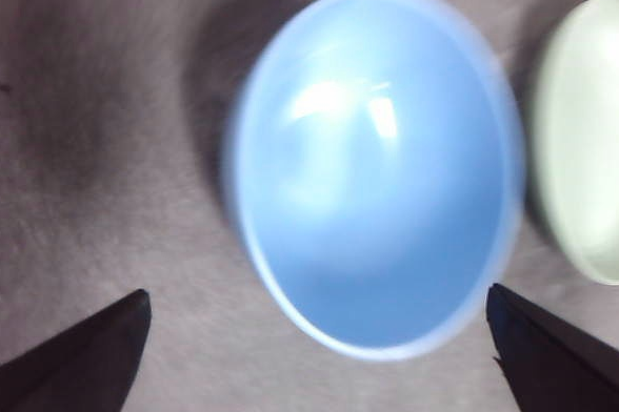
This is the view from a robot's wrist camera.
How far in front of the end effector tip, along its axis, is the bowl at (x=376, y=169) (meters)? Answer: 0.117 meters.
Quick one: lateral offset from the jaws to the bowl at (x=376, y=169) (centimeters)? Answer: Right 2.6 centimeters.
